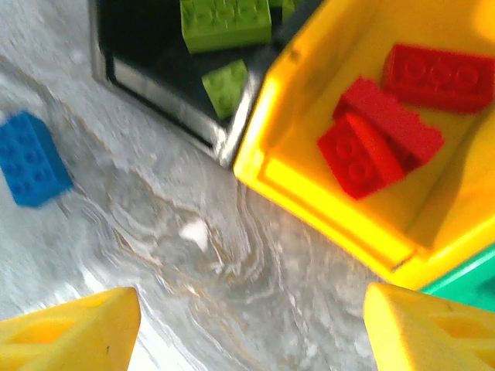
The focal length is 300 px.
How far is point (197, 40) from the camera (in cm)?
22.1
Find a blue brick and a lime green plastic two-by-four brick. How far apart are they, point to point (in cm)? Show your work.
Blue brick: pixel (35, 171), depth ≈ 20.3 cm
Lime green plastic two-by-four brick: pixel (215, 25), depth ≈ 21.7 cm
Gap in the image plane ≈ 16.1 cm
Depth gap = 21.7 − 20.3 = 1.4 cm
Total distance = √(gap in the image plane² + depth gap²) = √(16.1² + 1.4²) = 16.2 cm
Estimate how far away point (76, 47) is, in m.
0.25
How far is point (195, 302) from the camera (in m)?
0.20
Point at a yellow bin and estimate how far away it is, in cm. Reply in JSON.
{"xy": [413, 231], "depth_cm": 18.3}
